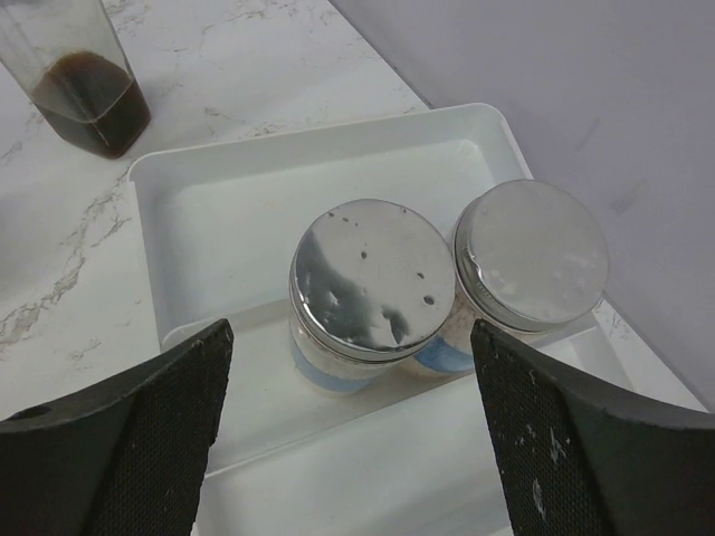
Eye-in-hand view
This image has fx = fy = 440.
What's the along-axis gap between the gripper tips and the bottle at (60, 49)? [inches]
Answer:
~6.7 inches
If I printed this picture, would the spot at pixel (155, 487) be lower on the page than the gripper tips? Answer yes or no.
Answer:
yes
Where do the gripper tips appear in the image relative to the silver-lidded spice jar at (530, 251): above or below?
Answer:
below
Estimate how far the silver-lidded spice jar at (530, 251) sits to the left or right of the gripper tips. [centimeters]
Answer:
right by 6.5 centimeters
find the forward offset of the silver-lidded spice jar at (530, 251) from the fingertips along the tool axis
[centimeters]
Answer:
~2.5 centimeters
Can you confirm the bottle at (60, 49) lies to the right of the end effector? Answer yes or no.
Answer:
no
